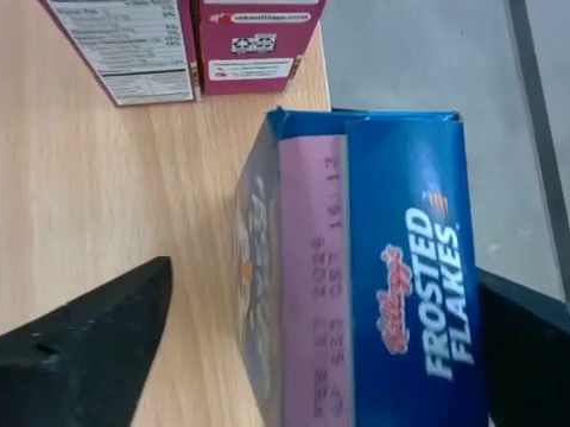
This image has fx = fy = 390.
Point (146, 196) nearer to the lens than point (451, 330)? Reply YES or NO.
NO

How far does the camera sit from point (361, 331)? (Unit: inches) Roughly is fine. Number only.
3

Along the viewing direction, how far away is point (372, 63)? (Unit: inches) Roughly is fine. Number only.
44

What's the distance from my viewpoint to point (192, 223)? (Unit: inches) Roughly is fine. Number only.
7

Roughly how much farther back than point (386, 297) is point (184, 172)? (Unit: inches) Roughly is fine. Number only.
5

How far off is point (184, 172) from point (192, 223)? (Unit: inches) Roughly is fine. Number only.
1

